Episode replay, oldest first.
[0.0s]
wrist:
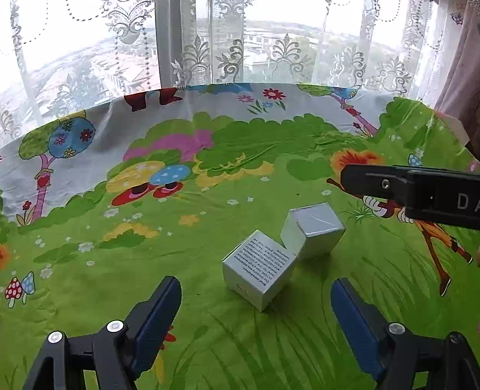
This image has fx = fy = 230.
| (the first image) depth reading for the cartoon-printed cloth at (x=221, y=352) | 5.8 inches. |
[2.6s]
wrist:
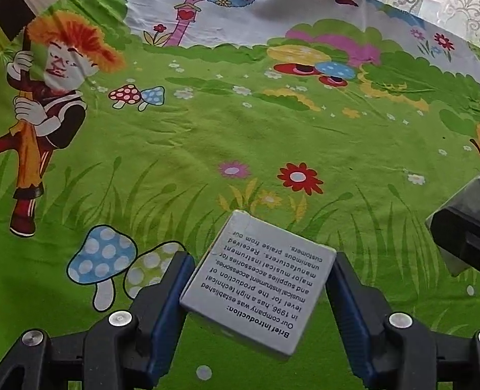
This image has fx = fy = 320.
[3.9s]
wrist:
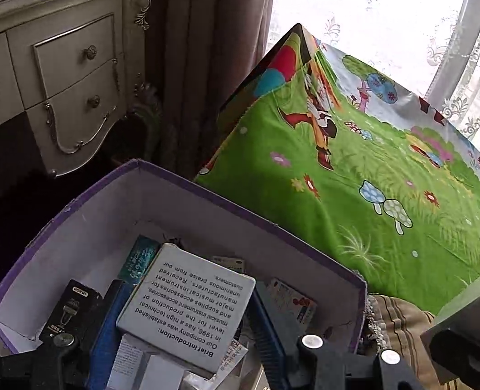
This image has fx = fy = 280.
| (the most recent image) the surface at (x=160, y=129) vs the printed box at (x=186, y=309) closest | The printed box at (x=186, y=309). |
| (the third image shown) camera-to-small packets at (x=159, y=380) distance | 7.9 inches. |
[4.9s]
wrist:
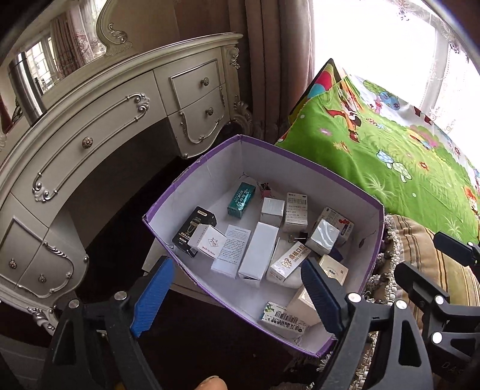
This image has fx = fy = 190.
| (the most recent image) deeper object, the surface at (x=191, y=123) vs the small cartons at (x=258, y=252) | The surface at (x=191, y=123). |
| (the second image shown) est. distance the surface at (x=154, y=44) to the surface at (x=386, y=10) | 15.5 inches. |
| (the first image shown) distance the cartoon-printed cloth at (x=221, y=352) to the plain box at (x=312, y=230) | 4.8 inches. |
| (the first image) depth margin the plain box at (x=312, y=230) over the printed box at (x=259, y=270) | 1.0 inches. |
